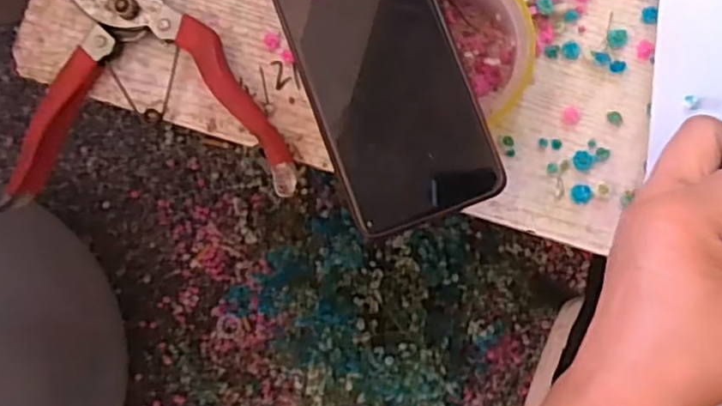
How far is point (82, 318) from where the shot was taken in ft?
2.522

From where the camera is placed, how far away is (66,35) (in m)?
0.404

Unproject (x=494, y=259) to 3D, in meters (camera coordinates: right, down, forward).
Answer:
(0.188, 0.078, 0.929)

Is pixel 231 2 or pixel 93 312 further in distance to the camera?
pixel 93 312

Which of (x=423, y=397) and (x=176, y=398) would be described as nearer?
(x=423, y=397)

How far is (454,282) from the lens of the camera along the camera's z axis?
0.917 meters

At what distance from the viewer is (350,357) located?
83.4cm

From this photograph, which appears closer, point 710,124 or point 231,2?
point 710,124

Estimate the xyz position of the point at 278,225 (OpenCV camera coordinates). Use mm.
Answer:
(-120, 31, 997)

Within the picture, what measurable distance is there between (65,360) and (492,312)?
52.6 centimetres

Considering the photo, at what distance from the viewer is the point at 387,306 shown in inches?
34.42

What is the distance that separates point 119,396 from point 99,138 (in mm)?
390

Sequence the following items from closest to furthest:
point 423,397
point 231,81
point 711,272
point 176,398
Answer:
1. point 711,272
2. point 231,81
3. point 423,397
4. point 176,398

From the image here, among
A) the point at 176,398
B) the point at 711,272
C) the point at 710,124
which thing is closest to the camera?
the point at 711,272

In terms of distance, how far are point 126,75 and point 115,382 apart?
0.605m

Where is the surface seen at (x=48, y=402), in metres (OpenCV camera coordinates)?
(-0.290, 0.184, 0.665)

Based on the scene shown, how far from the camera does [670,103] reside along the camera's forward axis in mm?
332

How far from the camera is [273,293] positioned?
87.9cm

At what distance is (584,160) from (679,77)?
6.5 cm

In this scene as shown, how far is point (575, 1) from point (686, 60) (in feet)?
0.225

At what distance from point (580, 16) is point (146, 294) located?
0.838 meters

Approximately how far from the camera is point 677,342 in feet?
0.826

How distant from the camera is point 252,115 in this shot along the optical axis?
0.365m
